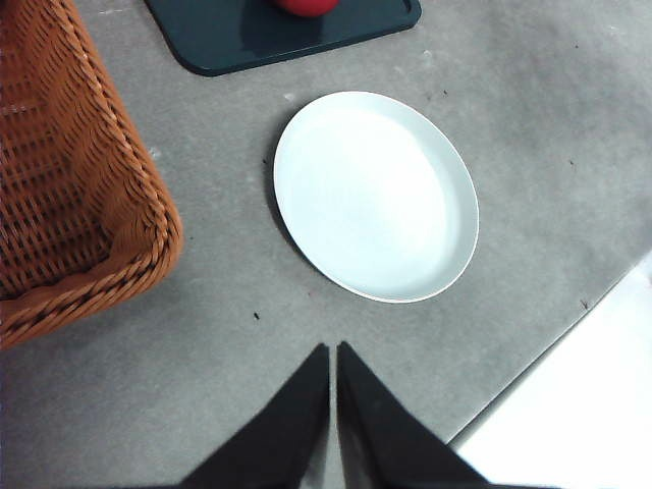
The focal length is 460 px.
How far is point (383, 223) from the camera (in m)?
0.388
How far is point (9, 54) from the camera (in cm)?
31.0
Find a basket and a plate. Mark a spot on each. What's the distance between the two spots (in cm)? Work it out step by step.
Basket: at (92, 223), depth ≈ 29.7 cm
Plate: at (377, 199), depth ≈ 39.3 cm
Offset across the image ≈ 19.3 cm
Depth offset = 39.3 − 29.7 = 9.6 cm
Straight-line distance = √(offset across the image² + depth offset²) = √(19.3² + 9.6²) = 21.6 cm
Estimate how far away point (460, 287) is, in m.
0.399
